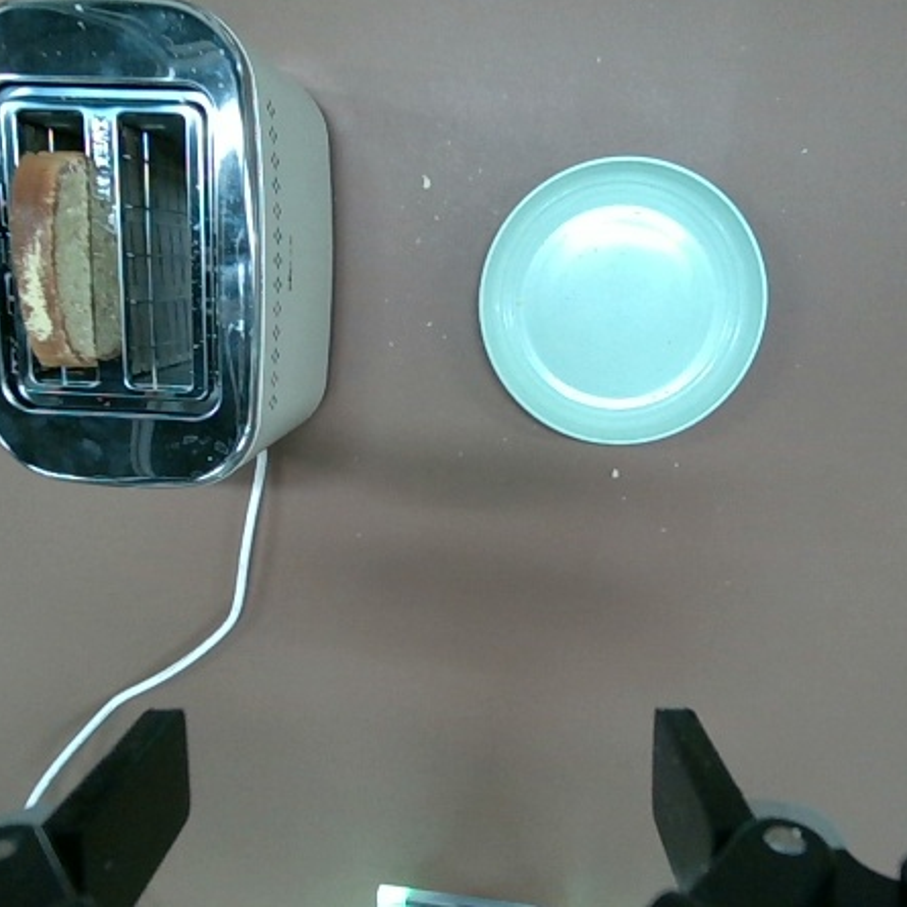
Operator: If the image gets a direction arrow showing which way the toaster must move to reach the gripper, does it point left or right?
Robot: right
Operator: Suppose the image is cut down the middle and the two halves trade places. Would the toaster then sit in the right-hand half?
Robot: yes
